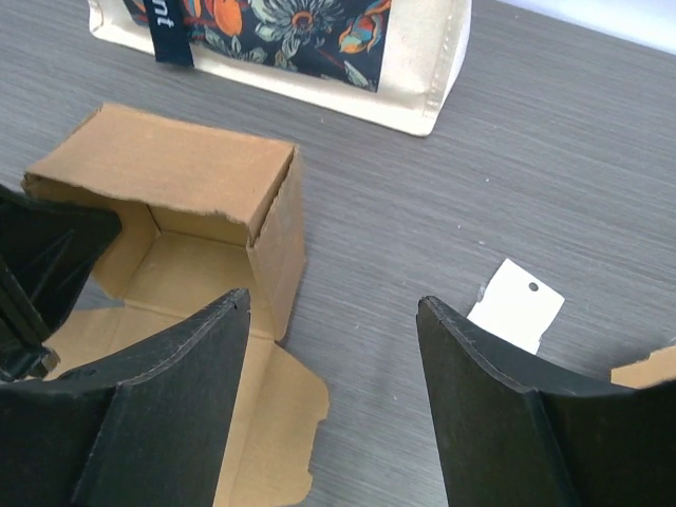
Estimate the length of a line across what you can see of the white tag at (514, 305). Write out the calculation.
Actual size: about 5.0 cm
Edge pixels: (486, 287), (547, 327)
Apparent size = sqrt((547 - 486)^2 + (327 - 287)^2) = 73 px
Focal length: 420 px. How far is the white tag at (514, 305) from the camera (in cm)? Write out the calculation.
Depth = focal length * actual size / apparent size = 420 * 5.0 / 73 = 28.8 cm
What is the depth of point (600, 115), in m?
0.405
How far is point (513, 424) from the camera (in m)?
0.069
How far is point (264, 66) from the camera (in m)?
0.361
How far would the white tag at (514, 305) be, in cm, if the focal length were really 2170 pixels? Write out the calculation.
Depth = focal length * actual size / apparent size = 2170 * 5.0 / 73 = 148.6 cm
